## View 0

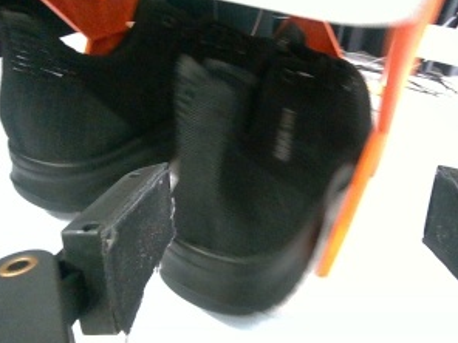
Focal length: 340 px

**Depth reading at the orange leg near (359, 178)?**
Its depth is about 7in.

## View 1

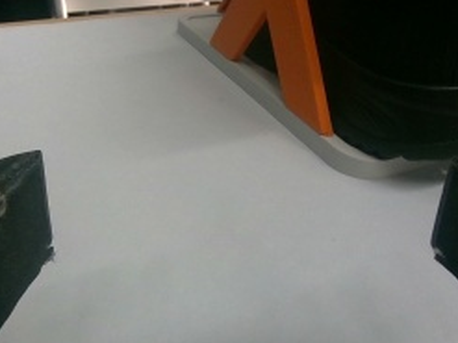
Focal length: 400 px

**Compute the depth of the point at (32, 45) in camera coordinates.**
13in, roughly.

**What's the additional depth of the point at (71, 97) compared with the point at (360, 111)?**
Looks like 2in.

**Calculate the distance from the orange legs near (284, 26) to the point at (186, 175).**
Approximately 4in.

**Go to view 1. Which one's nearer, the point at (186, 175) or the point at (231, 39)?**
The nearer one is the point at (186, 175).

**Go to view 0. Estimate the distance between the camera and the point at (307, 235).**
Its depth is about 7in.

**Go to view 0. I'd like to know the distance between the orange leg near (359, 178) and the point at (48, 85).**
Looks like 7in.

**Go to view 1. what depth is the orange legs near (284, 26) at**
I'd say 9in.

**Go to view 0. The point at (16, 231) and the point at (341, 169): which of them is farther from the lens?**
The point at (16, 231) is farther.

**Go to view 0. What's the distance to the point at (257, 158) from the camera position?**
Around 7in.

